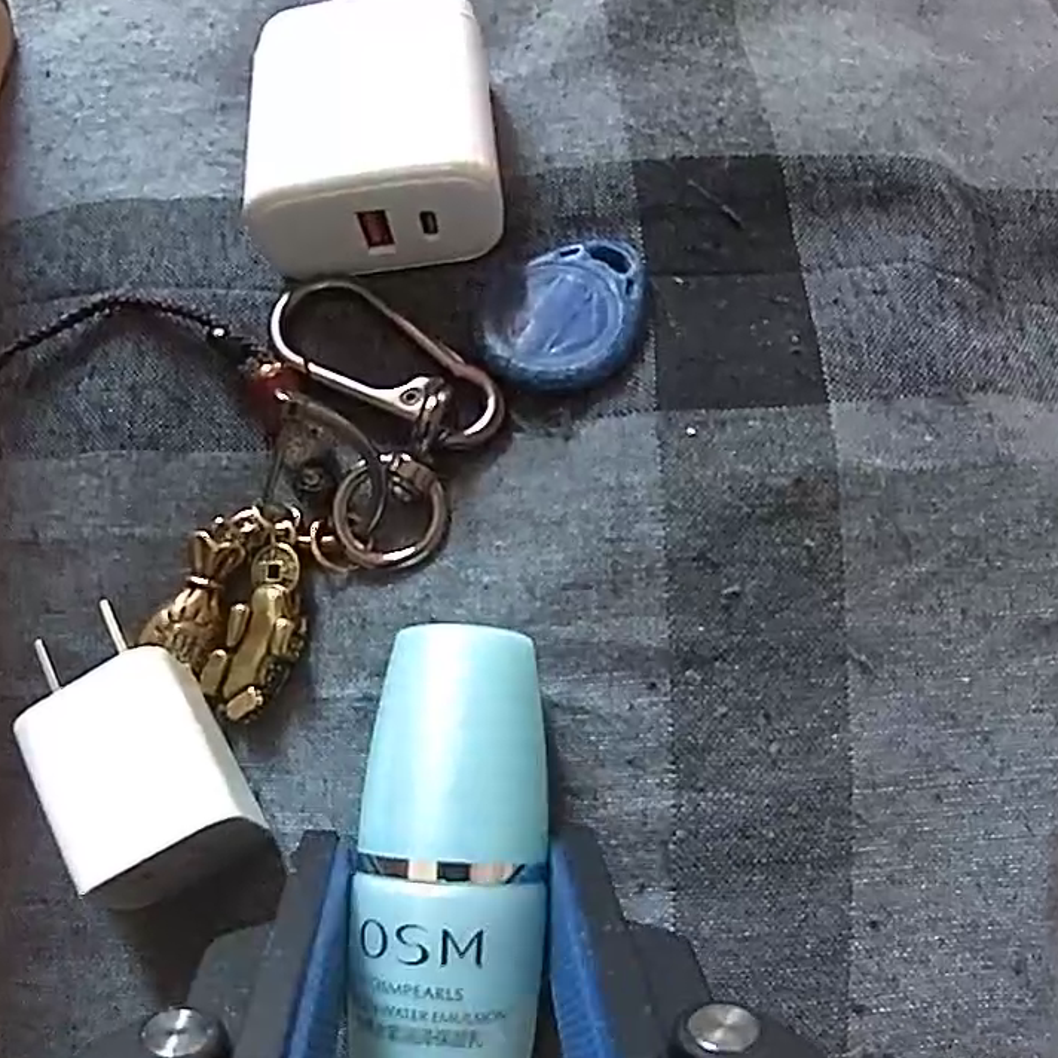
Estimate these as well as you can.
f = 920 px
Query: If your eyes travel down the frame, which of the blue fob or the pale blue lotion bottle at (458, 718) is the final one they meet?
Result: The pale blue lotion bottle.
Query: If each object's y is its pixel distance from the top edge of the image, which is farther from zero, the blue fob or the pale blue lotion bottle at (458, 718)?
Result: The pale blue lotion bottle.
